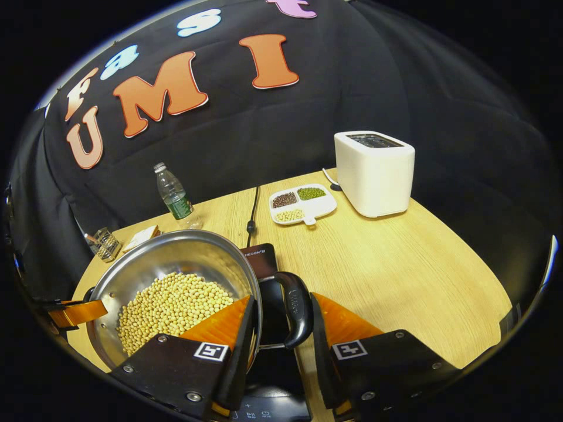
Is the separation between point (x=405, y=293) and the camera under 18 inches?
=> Yes
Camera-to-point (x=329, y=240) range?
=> 12.9 inches
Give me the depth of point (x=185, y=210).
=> 17.2 inches
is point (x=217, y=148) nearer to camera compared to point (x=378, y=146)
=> No
